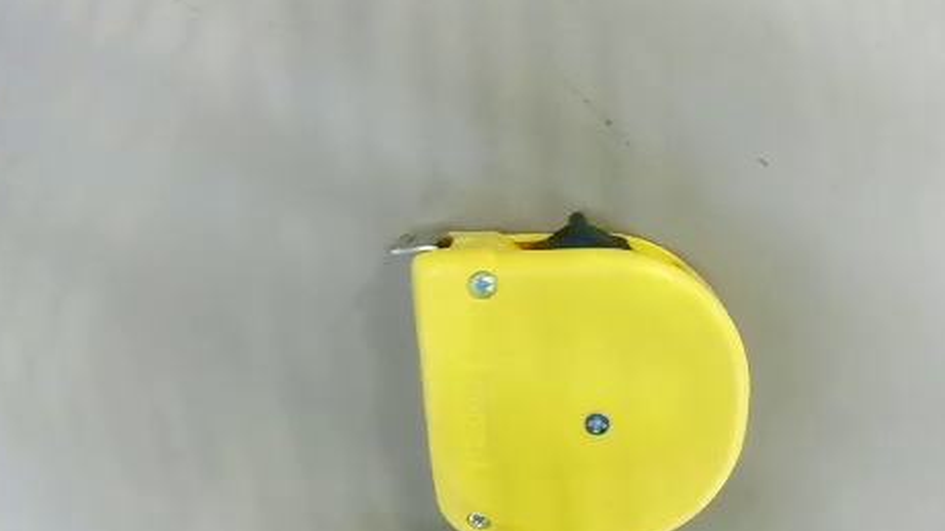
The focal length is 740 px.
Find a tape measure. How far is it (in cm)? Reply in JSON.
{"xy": [583, 388], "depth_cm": 11.2}
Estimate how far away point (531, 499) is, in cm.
11.9
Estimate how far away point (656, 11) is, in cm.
12.2
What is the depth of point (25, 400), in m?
0.15
